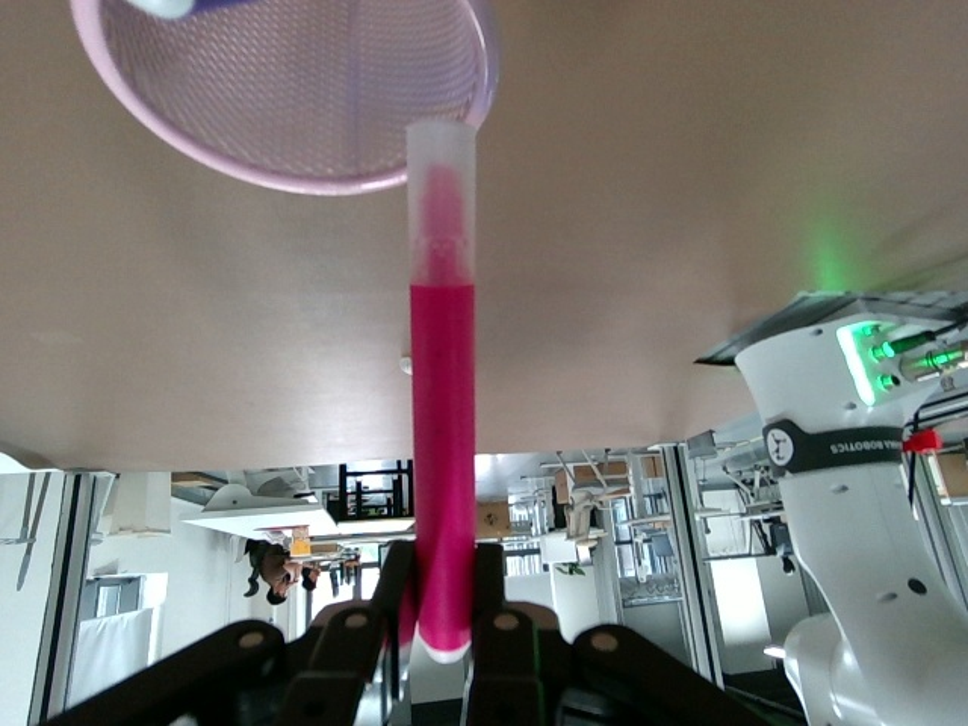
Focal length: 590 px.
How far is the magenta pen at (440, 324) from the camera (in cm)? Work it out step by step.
True size ≈ 12.6 cm
Endpoints: (436, 658), (444, 118)
Apparent size = √((444 - 436)² + (658 - 118)²) = 540 px
Distance from the camera = focal length × true size / apparent size = 590 × 12.6 / 540 = 13.8 cm
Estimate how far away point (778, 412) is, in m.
0.597
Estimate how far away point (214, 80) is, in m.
0.153
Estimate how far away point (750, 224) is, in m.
0.394
